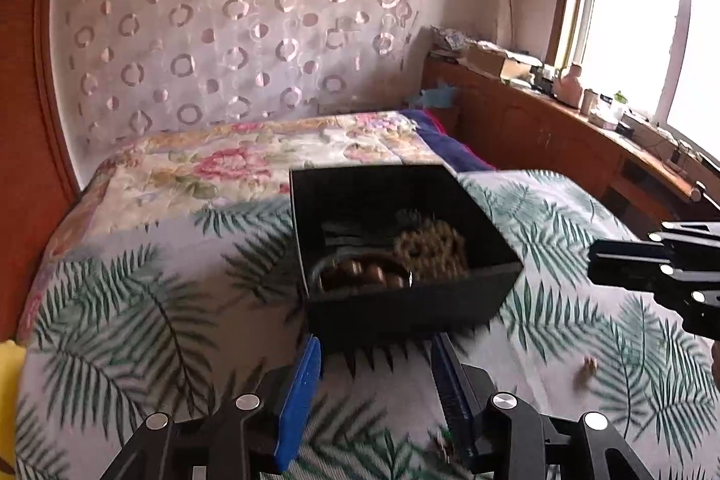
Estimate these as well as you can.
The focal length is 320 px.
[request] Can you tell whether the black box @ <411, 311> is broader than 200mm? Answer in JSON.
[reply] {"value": false}
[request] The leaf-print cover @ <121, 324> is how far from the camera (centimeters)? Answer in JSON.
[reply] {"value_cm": 17.1}
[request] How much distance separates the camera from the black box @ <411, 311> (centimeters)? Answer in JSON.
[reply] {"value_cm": 16.9}
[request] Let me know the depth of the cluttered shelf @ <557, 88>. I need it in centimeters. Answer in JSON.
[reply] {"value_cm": 130.6}
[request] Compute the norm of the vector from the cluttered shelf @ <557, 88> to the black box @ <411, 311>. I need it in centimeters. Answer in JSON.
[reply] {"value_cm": 177.1}
